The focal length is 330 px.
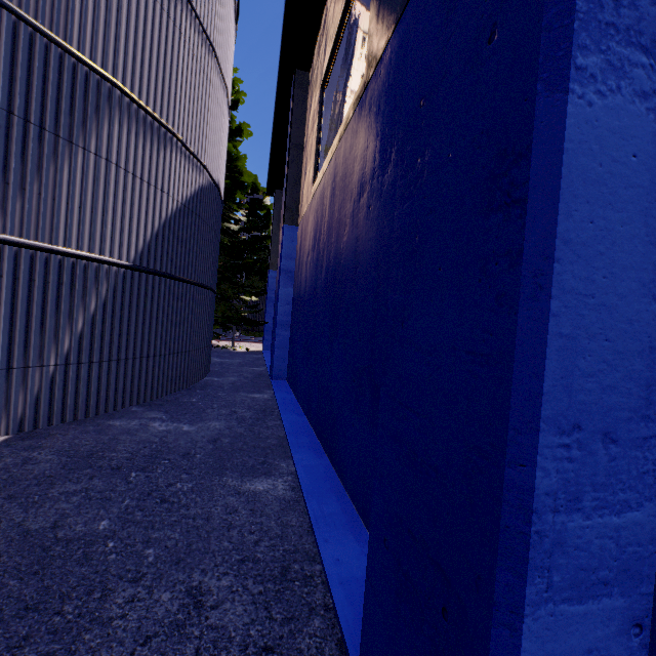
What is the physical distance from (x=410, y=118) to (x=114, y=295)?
6.25m

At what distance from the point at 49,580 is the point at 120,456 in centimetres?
218

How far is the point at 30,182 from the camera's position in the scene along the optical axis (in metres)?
4.78

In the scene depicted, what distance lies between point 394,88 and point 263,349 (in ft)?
59.3

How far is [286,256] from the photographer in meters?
10.6

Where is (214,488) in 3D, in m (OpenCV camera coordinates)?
(-1.29, 1.83, 3.75)

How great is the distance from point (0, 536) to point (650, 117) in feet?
15.3

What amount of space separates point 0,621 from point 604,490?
129 inches

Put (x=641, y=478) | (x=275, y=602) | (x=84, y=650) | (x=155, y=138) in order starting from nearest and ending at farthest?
(x=641, y=478) → (x=84, y=650) → (x=275, y=602) → (x=155, y=138)

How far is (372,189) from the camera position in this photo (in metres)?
3.69

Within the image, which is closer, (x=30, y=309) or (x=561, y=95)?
(x=561, y=95)

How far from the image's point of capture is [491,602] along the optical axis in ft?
2.97

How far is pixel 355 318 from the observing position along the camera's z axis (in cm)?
396

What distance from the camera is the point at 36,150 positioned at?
4.82 meters

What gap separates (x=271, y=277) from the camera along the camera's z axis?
20.3 metres

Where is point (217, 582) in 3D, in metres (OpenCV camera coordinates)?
(-0.81, 1.88, 2.43)

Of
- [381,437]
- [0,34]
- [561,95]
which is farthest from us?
[0,34]

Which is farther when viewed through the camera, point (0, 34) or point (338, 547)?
point (0, 34)

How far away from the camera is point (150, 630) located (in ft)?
6.63

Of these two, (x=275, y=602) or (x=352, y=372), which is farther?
(x=352, y=372)

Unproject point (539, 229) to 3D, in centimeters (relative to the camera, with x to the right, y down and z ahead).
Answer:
(56, -26, 87)

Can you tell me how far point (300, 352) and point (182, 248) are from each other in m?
3.81

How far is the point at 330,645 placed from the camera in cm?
202
